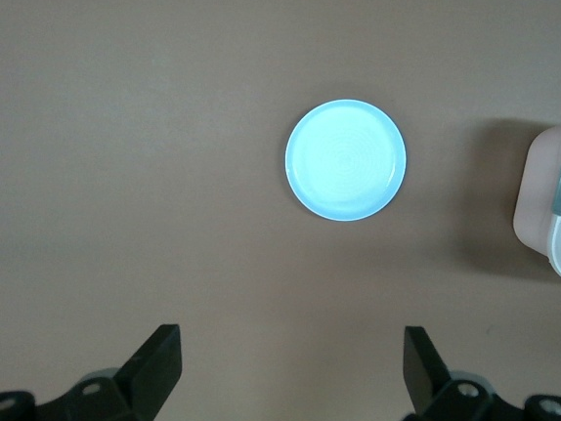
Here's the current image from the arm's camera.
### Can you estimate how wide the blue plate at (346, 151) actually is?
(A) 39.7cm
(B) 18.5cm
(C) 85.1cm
(B) 18.5cm

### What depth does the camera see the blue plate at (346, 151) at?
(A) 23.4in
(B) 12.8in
(A) 23.4in

